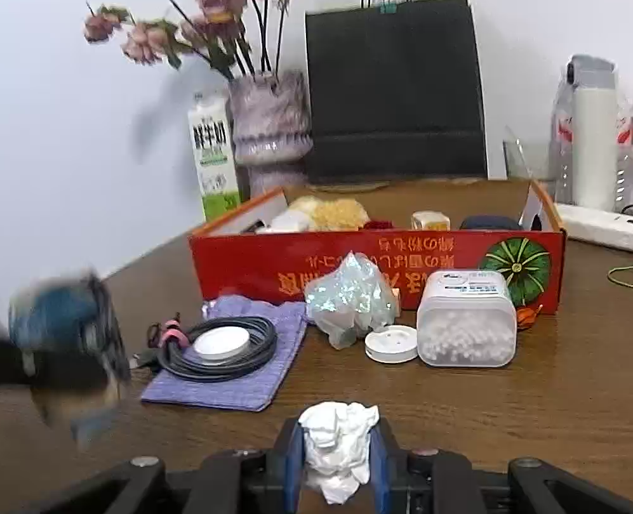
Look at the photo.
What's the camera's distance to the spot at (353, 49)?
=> About 25.0 inches
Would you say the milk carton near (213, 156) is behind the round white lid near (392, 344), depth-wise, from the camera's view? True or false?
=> True
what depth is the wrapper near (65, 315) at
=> About 7.4 inches
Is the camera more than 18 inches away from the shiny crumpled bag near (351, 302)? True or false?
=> False
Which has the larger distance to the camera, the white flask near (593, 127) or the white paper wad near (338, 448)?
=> The white flask
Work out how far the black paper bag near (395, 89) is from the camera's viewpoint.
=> About 24.8 inches
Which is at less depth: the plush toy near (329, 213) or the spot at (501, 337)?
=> The spot at (501, 337)
